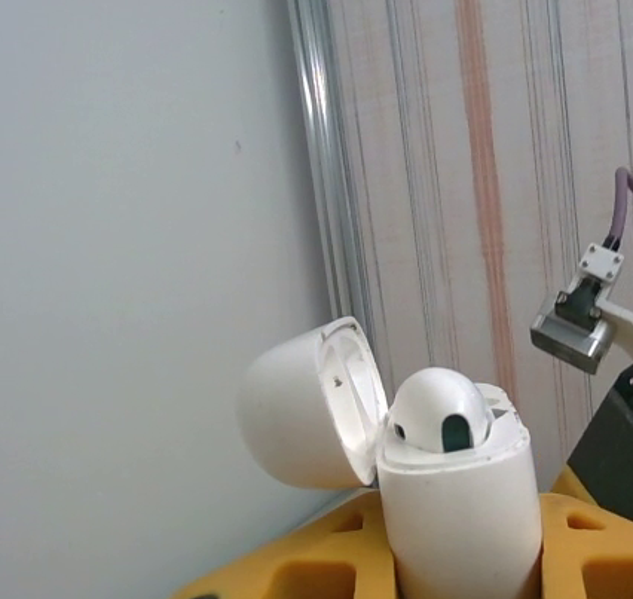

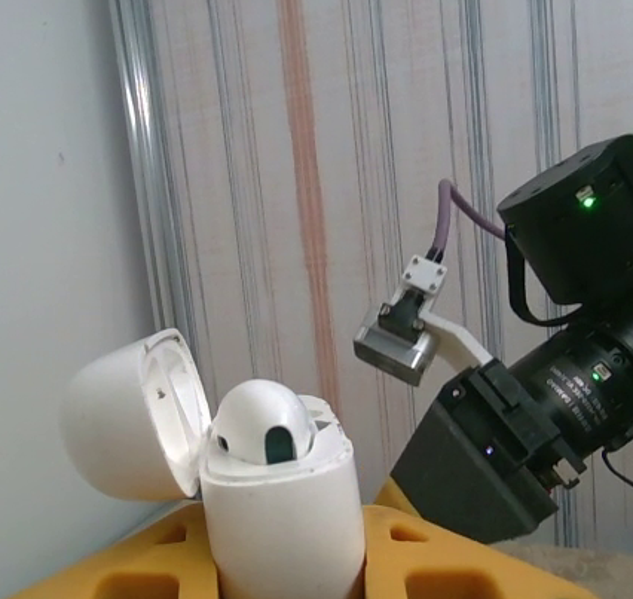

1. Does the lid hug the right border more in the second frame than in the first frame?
no
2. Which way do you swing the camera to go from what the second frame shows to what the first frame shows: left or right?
left
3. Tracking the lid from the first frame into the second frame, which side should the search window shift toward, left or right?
left
